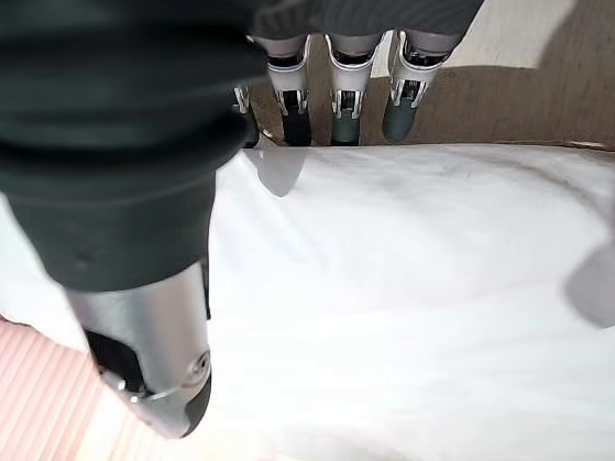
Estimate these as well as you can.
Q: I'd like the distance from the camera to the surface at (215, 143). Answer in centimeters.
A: around 5.6 centimeters
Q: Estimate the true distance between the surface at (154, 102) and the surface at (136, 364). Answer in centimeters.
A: around 5.1 centimeters
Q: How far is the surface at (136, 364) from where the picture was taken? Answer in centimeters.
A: around 6.8 centimeters
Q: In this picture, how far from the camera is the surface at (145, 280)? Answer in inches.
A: around 2.4 inches
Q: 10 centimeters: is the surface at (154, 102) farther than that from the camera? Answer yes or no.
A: no
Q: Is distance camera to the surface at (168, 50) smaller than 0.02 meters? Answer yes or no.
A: no
